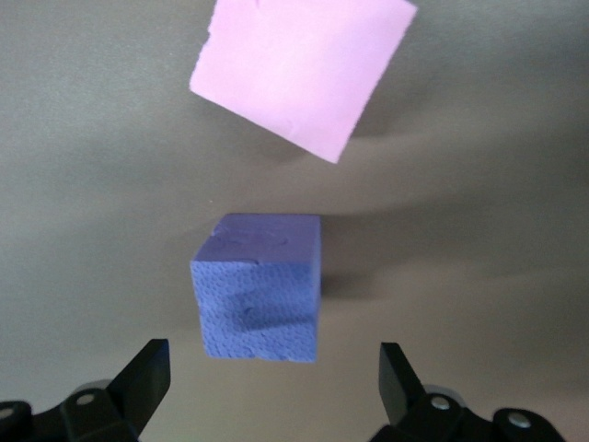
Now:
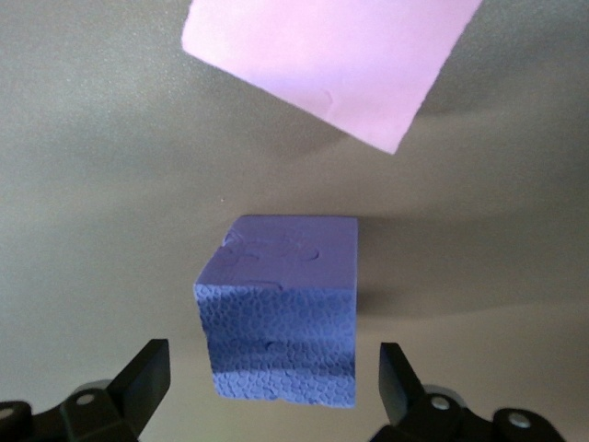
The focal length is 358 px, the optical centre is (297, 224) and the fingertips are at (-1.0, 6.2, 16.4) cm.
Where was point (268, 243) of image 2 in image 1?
[248, 233]
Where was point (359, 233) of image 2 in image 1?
[321, 227]
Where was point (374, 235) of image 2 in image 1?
[333, 230]
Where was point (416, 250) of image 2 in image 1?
[369, 241]
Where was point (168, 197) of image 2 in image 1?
[166, 199]
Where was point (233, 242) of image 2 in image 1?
[220, 233]
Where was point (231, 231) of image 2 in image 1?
[218, 225]
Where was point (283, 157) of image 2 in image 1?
[261, 166]
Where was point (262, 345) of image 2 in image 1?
[243, 310]
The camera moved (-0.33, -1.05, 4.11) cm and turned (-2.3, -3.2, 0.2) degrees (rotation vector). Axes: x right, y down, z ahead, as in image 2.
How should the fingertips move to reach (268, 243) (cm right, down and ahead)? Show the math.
Same point in image 1: (248, 233)
Lens distortion: small
Without the rotation = (248, 233) rotated by (2.3, 3.2, -0.2) degrees = (268, 219)
Parallax in y = 219 − 243 = -24 px
Pixels from centre = 219 − 224 = -5 px
Depth = (focal length × move down − pixels from centre × move ahead) / parallax = (358 × (-1.05) − (-5) × 4.11) / (-24) = (-375.9 − (-20.55)) / (-24) = -355.35 / (-24) = 14.8 cm
Right of the camera = (x − centre x) × depth / focal length = (268 − 297) × 14.8 / 358 = -1.2 cm
Down from the camera = (y − centre y) × depth / focal length = (243 − 224) × 14.8 / 358 = 0.8 cm
From the fingertips = (right, down, depth) − fingertips = (-1.2, 0.8, 14.8) − (-1.0, 6.2, 16.4) = (-0.2, -5.4, -1.6) cm
Between the fingers? no
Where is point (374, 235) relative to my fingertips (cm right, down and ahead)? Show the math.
Same point in image 1: (333, 230)
Lens distortion: small
Without the rotation = (333, 230) rotated by (2.3, 3.2, -0.2) degrees = (353, 215)
Parallax in x = 353 − 374 = -21 px
Pixels from centre = 353 − 297 = 56 px
Depth = (focal length × move right − pixels from centre × move ahead) / parallax = (358 × (-0.33) − 56 × 4.11) / (-21) = (-118.14 − 230.16) / (-21) = -348.3 / (-21) = 16.6 cm
Right of the camera = (x − centre x) × depth / focal length = (374 − 297) × 16.6 / 358 = 3.6 cm
Down from the camera = (y − centre y) × depth / focal length = (235 − 224) × 16.6 / 358 = 0.5 cm
From the fingertips = (right, down, depth) − fingertips = (3.6, 0.5, 16.6) − (-1.0, 6.2, 16.4) = (4.6, -5.7, 0.2) cm
Between the fingers? no
